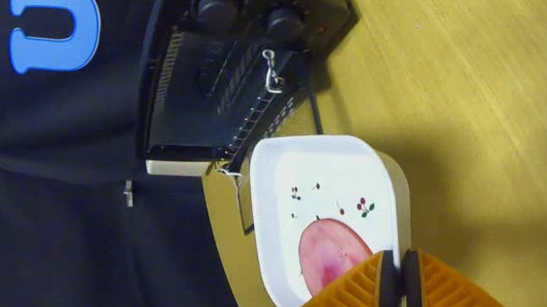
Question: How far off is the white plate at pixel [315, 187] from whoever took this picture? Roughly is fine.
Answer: 9 inches.

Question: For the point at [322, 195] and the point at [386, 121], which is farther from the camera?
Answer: The point at [386, 121].

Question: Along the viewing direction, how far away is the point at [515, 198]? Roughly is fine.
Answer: 7 inches.

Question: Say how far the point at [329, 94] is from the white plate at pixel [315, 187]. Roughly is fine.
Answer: 8 inches.

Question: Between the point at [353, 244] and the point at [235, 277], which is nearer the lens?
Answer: The point at [353, 244].

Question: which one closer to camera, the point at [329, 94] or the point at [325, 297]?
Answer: The point at [325, 297].

